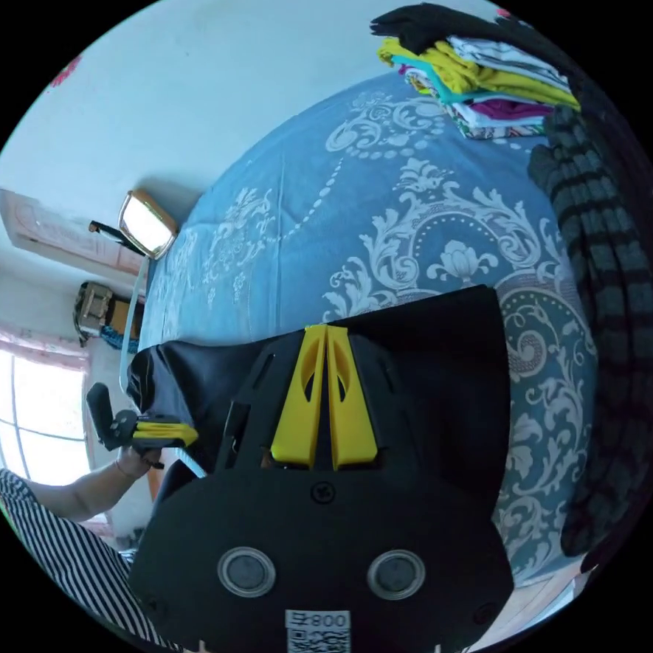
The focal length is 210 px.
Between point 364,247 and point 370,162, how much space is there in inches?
7.25

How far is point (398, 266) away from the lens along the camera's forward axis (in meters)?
0.22

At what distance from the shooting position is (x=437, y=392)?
0.16 meters

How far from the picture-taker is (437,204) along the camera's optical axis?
211 mm

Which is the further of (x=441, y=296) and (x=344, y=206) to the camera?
(x=344, y=206)

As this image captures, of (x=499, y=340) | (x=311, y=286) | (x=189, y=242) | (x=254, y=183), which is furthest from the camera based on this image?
(x=189, y=242)

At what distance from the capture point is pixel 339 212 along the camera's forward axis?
11.52 inches

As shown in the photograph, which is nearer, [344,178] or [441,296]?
[441,296]

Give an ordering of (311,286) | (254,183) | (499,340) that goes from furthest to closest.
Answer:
(254,183), (311,286), (499,340)

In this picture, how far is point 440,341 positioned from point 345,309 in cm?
11.5

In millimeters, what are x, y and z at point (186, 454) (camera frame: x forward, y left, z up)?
(357, 323, -290)

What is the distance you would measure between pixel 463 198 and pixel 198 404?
552mm

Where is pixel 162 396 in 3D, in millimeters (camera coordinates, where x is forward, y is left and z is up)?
(499, 505, -211)

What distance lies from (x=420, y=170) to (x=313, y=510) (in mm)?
361

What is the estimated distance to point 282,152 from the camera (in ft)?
1.52

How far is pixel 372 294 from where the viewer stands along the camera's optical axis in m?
0.23

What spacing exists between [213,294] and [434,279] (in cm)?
45.0

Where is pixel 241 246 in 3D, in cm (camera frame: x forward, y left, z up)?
(42.4, 18.9, 17.9)

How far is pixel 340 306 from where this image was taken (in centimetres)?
25.1

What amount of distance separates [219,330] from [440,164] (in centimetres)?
48.1

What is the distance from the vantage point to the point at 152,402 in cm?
55.9

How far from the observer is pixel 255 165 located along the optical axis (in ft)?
1.75

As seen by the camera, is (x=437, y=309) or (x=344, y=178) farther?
(x=344, y=178)
